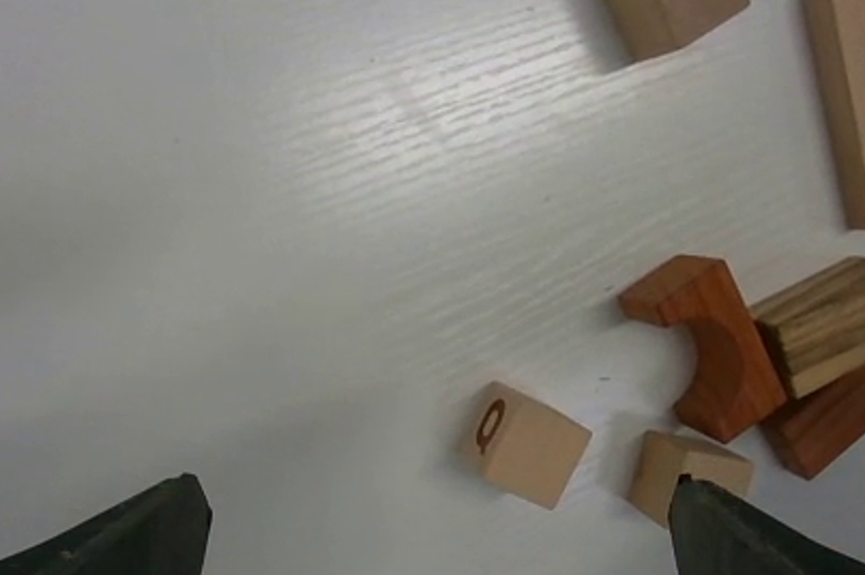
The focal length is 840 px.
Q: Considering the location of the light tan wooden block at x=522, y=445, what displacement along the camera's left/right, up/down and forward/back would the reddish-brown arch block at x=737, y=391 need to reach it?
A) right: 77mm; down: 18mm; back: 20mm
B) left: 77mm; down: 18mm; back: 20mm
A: B
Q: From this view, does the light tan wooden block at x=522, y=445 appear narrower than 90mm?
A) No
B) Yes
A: B
